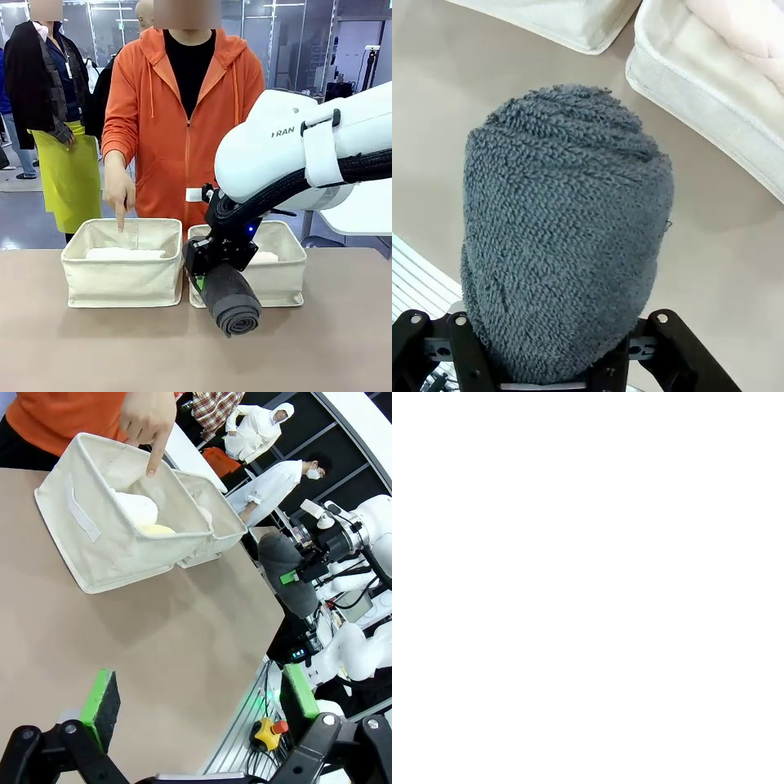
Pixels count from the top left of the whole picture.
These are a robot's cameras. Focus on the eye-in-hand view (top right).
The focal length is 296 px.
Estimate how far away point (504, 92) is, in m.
0.315
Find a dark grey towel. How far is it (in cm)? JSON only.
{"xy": [564, 237], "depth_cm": 7.5}
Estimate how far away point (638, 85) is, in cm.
28.0
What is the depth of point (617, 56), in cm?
28.1
